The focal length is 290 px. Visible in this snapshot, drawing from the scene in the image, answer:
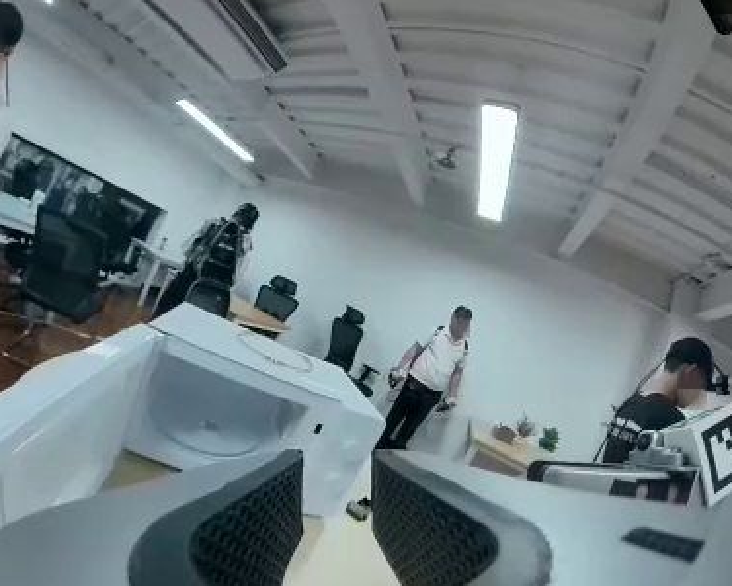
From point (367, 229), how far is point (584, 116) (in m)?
2.575

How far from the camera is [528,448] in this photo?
2.165 metres

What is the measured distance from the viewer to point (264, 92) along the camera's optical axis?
2.894 metres

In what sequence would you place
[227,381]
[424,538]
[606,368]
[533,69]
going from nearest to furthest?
[424,538]
[227,381]
[533,69]
[606,368]

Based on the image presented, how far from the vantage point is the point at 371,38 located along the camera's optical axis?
163.4 centimetres

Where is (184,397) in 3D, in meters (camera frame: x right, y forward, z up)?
(-0.430, 0.601, -0.247)

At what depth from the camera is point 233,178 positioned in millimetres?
4729

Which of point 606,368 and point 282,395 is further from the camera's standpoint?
point 606,368

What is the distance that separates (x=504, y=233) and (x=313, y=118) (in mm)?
2562

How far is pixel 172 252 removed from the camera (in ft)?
14.040

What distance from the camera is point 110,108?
2.658 metres

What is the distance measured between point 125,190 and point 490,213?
14.894 feet

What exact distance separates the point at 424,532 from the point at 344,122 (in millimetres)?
3573

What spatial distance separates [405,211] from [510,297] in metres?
1.598

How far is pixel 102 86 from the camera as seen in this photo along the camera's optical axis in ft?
8.033

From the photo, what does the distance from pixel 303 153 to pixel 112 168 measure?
2.649 metres

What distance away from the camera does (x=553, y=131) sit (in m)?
1.918

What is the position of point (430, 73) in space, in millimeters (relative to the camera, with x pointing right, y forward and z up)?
(511, 1976, 1680)

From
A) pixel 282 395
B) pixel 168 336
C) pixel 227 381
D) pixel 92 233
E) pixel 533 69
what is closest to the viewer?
pixel 168 336

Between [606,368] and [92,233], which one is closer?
[92,233]

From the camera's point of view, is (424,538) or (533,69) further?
(533,69)

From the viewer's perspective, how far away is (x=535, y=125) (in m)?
1.967

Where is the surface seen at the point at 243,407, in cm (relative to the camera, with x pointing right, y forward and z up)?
(-31.7, 69.2, -29.6)
